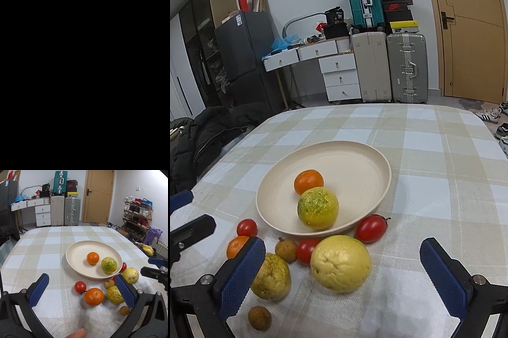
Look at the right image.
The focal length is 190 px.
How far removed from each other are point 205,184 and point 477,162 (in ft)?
2.115

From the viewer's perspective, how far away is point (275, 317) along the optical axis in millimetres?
154

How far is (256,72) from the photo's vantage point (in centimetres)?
205.0

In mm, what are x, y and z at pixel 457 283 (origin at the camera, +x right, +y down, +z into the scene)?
(52, 49, 58)

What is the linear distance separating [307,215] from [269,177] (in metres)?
0.142

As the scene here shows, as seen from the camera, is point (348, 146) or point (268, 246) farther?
point (348, 146)

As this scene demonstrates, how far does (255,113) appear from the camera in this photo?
1.070m

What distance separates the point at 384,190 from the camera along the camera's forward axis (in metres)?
0.258

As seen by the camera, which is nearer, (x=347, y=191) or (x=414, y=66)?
(x=347, y=191)

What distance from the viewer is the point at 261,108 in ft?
3.722

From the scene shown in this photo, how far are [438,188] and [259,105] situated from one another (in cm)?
120.3

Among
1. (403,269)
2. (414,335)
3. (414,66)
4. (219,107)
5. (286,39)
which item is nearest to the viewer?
(414,335)

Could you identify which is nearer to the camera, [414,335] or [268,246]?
[414,335]

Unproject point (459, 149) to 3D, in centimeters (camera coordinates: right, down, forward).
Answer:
(25.8, -4.9, 34.2)

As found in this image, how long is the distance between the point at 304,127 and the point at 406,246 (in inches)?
17.64

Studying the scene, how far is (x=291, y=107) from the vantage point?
8.742ft

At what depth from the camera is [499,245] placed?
164 millimetres

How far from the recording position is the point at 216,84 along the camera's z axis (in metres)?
2.395

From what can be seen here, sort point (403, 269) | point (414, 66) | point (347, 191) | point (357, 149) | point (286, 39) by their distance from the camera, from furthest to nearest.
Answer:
point (286, 39) > point (414, 66) > point (357, 149) > point (347, 191) > point (403, 269)

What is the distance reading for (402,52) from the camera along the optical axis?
1576mm

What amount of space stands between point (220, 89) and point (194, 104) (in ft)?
2.810

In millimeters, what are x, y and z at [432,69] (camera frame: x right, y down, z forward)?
(1186, -1316, 1976)

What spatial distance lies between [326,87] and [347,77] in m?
0.291
